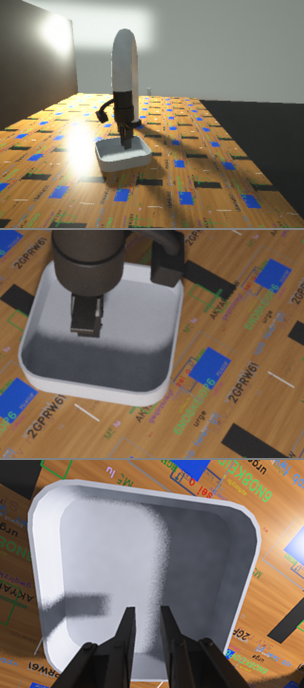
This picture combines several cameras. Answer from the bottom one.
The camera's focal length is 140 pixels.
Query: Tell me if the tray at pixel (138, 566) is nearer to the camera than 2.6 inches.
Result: no
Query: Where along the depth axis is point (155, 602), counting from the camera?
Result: 5.8 inches or so.
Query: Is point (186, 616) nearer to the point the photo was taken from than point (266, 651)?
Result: yes
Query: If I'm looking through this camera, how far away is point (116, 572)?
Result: 5.3 inches.
